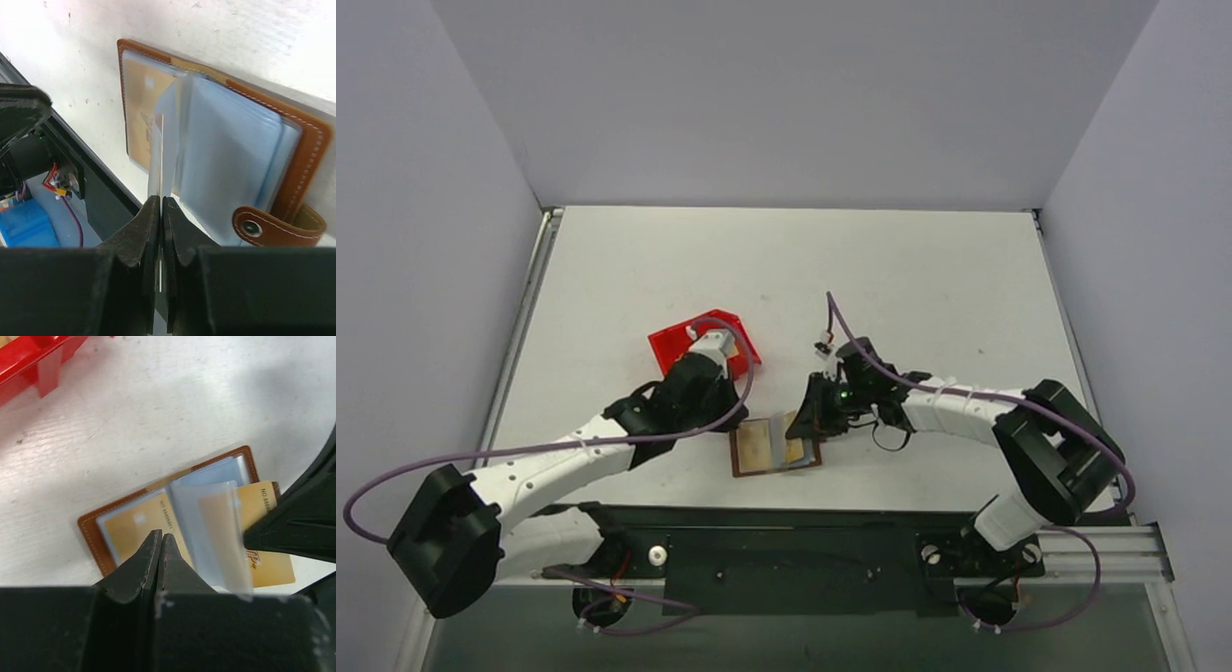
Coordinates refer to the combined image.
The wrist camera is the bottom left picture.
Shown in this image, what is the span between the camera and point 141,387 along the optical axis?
0.699 feet

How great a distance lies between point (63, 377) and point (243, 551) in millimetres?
178

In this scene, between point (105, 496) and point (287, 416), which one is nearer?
point (105, 496)

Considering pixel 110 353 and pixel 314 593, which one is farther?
pixel 314 593

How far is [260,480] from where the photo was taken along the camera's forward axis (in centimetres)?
26.7

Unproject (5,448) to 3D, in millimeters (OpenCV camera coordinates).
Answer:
(-107, -37, 182)

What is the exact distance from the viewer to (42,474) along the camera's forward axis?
192 millimetres

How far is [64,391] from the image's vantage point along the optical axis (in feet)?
0.631

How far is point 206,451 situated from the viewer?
0.791 ft

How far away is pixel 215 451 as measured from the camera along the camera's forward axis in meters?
0.244

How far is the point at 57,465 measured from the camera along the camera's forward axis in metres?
0.195

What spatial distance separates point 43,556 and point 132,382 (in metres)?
0.145

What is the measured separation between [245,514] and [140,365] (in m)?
0.138

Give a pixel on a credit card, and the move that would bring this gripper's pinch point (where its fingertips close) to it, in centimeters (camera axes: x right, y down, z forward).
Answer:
(272, 573), offset (8.2, 3.3, 5.7)

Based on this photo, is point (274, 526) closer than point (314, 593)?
Yes

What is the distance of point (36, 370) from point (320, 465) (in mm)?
181

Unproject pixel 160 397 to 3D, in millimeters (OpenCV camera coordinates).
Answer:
(-6, -85, 220)

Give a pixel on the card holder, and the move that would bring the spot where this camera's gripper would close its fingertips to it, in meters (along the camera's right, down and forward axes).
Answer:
[92,534], offset (-0.054, 0.005, 0.060)

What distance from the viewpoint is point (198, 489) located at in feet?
0.694
